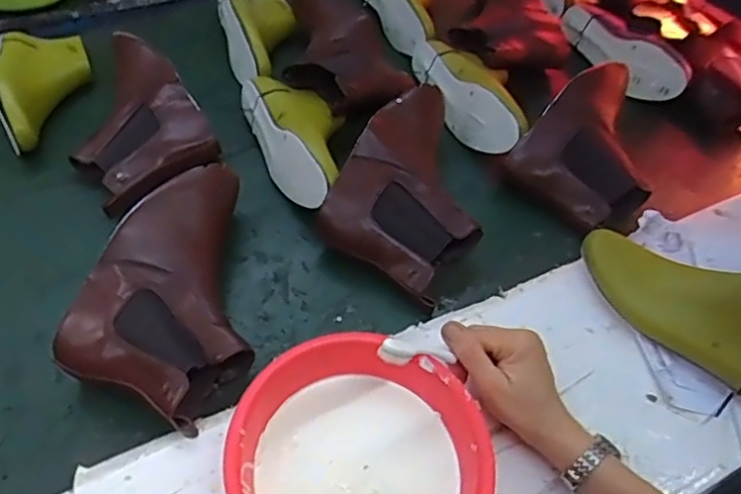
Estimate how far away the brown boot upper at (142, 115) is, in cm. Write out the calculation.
Edge pixels: (115, 32), (199, 165)
Actual size ≈ 20.0 cm
Size in the image = √((199 − 115)² + (165 − 32)²) = 157 px
Focal length ≈ 600 px
Distance = focal length × actual size ÷ size in the image = 600 × 20.0 ÷ 157 = 76.4 cm
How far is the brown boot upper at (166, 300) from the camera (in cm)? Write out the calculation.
Edge pixels: (224, 164), (98, 381)
Actual size ≈ 24.9 cm
Size in the image = √((224 − 98)² + (381 − 164)²) = 251 px
Distance = focal length × actual size ÷ size in the image = 600 × 24.9 ÷ 251 = 59.5 cm
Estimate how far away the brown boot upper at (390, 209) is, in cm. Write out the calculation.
Edge pixels: (437, 88), (338, 251)
Actual size ≈ 22.1 cm
Size in the image = √((437 − 338)² + (251 − 88)²) = 191 px
Distance = focal length × actual size ÷ size in the image = 600 × 22.1 ÷ 191 = 69.4 cm
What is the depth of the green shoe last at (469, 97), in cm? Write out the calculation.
Edge pixels: (434, 40), (505, 153)
Actual size ≈ 18.7 cm
Size in the image = √((505 − 434)² + (153 − 40)²) = 133 px
Distance = focal length × actual size ÷ size in the image = 600 × 18.7 ÷ 133 = 84.4 cm
